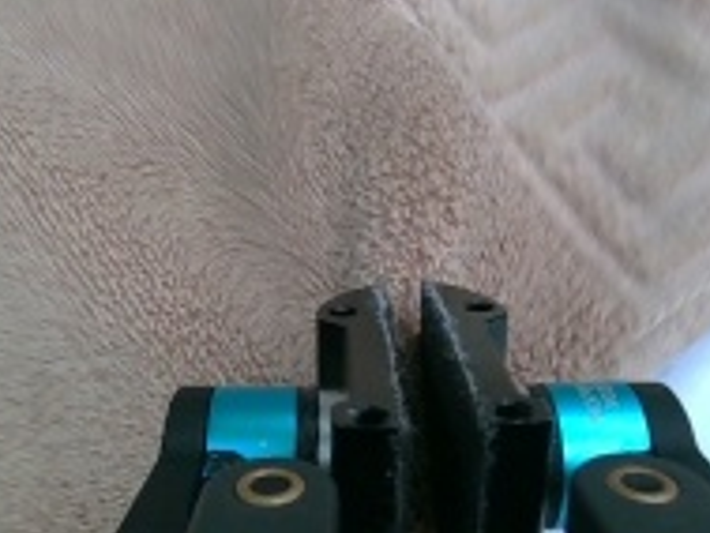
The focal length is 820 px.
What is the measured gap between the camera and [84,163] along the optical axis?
155 millimetres

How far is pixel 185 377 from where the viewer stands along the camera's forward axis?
0.12m

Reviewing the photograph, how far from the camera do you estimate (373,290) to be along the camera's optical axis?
110 millimetres

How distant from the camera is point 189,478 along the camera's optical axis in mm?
78

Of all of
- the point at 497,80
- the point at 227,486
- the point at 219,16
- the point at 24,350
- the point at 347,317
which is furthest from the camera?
the point at 219,16

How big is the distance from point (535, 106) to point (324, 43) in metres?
0.04

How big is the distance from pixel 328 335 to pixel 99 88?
93 mm

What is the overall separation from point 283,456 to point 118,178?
0.09 meters

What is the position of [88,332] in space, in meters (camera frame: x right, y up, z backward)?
(-0.043, -0.011, -0.128)

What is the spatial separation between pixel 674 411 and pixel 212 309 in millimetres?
72

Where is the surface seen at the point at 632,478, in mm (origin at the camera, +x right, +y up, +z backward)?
(24, -18, -71)

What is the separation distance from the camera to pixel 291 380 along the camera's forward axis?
11.9 cm

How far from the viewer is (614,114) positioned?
0.461 feet

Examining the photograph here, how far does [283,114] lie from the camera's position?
0.496 feet

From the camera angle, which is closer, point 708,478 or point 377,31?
point 708,478

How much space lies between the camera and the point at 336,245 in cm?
13.0

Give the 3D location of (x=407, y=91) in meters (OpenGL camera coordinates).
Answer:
(0.009, 0.030, -0.147)

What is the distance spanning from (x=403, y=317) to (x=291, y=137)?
0.147 ft

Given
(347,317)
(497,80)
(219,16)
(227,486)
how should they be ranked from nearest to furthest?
(227,486), (347,317), (497,80), (219,16)

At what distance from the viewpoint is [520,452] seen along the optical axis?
0.08 metres

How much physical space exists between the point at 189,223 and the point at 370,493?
75mm

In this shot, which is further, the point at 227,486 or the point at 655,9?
the point at 655,9

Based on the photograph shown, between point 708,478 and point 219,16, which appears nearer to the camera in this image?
point 708,478
